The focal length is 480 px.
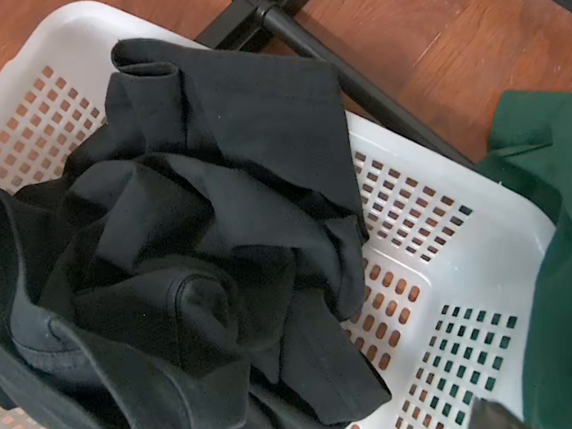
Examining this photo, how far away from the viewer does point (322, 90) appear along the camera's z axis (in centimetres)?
26.4

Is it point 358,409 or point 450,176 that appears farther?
point 358,409

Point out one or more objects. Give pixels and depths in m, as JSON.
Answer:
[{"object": "black shirt", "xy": [207, 221], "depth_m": 0.297}]

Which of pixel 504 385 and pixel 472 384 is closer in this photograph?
pixel 504 385

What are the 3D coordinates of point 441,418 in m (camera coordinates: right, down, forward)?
(0.081, 0.101, 0.281)

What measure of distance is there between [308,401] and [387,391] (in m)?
0.047

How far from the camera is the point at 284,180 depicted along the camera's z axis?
30.9 cm

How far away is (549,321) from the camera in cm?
22.8

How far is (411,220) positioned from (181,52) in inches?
6.77

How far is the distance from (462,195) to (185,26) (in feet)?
0.920

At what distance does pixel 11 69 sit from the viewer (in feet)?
0.974

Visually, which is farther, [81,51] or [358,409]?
[81,51]

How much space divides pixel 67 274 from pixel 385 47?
0.963ft

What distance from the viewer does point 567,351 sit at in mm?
214

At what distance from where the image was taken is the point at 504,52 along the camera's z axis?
392mm

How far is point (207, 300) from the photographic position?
234mm

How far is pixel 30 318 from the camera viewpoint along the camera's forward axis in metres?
0.191

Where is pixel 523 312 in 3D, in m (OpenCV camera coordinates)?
(0.115, 0.043, 0.255)
